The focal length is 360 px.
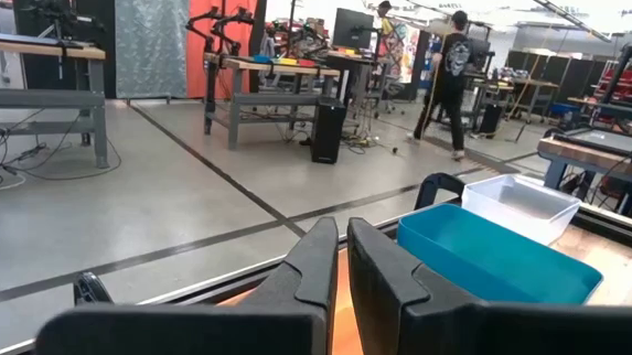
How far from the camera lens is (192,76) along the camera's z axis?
5102mm

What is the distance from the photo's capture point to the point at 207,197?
8.264 feet

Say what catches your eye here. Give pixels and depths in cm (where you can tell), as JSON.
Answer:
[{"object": "grey patterned curtain", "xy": [151, 28], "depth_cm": 464.1}, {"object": "person", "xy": [454, 77]}]

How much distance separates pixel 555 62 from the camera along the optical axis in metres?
5.011

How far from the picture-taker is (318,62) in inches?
165.60

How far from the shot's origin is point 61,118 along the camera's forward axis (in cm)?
307.7

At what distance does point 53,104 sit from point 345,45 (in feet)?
11.060

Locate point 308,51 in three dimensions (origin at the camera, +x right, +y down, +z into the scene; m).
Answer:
(-0.094, -1.487, 4.190)

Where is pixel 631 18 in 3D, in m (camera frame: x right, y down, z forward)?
(3.975, -2.011, 4.496)

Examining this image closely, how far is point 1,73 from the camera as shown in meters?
3.490

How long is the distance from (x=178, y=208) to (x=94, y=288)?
7.028 ft

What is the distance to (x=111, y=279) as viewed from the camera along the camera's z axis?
1.593m

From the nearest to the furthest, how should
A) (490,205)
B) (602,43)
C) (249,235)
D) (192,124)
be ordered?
(490,205), (249,235), (192,124), (602,43)

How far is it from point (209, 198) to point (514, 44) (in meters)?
4.988

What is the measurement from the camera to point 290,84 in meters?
4.416

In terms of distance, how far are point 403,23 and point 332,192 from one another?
3369mm

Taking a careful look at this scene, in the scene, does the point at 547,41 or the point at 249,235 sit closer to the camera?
the point at 249,235
